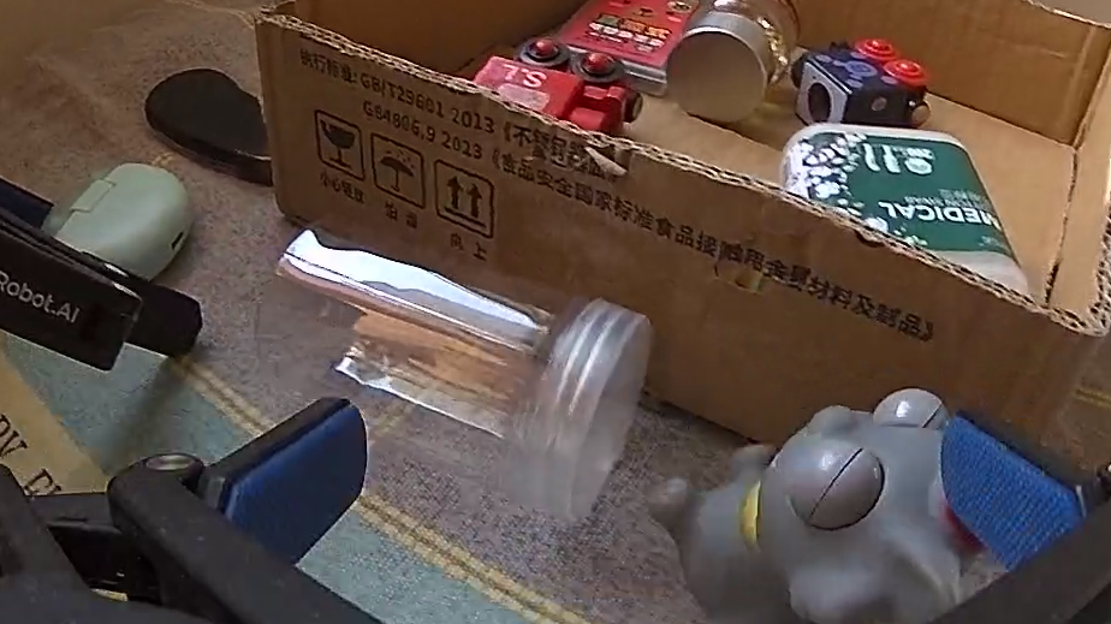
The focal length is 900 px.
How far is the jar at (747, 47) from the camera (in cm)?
35.5
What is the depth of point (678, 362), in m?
0.236
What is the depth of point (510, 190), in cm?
23.6
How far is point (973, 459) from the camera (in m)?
0.116
